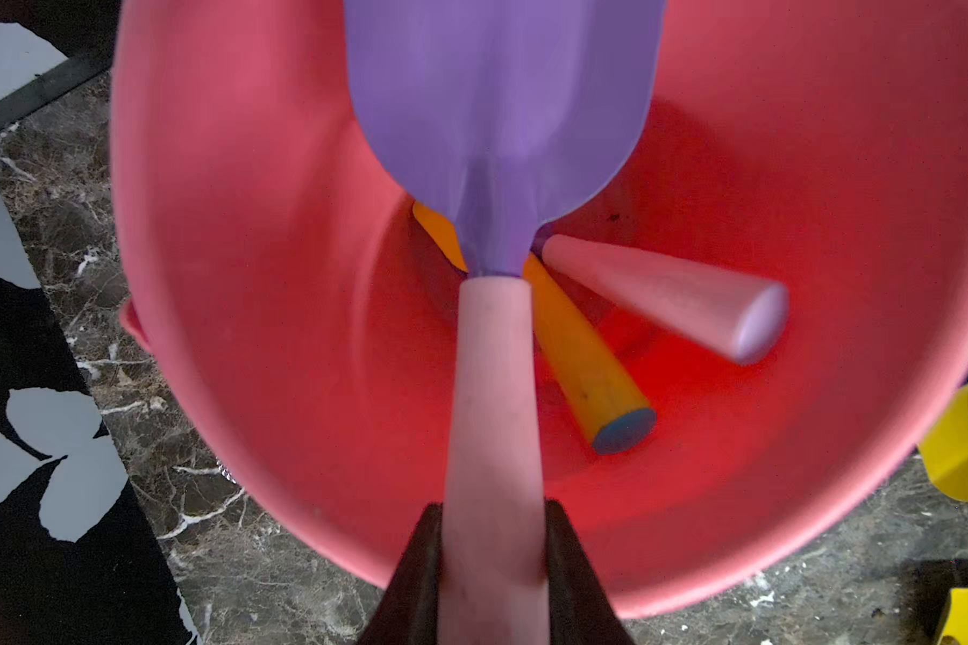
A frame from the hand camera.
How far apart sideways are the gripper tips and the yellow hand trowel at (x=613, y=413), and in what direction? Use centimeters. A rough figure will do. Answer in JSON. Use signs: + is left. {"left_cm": -4}
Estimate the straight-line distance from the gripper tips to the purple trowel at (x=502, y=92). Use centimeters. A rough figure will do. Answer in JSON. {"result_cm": 10}
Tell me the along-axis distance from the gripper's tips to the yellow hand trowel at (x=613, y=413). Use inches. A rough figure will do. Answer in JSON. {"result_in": 1}
